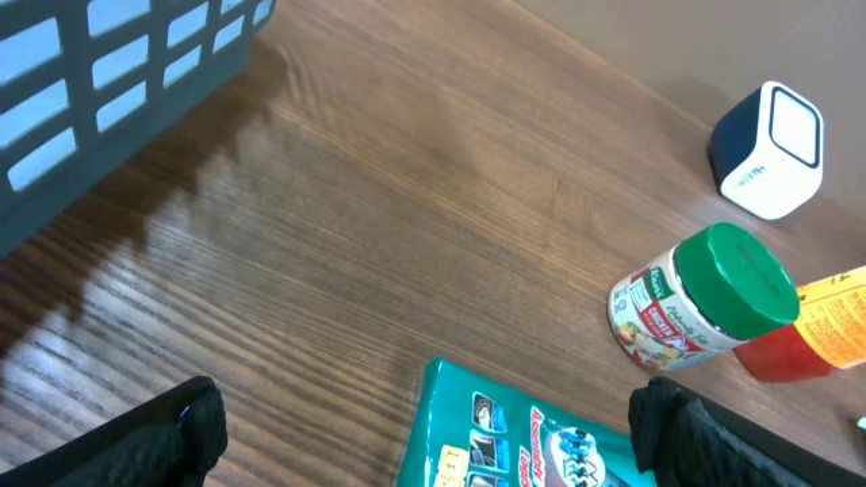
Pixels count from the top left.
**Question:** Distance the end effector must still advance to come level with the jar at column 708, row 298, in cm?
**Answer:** 12.7 cm

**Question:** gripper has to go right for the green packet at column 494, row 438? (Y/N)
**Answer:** Y

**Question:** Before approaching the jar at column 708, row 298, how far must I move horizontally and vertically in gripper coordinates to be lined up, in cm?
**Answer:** right by 14.8 cm, then down by 5.6 cm

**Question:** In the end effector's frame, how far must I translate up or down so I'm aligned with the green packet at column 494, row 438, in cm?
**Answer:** down by 9.1 cm

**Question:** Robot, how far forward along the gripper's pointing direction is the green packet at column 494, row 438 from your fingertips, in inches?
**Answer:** 2.6 in

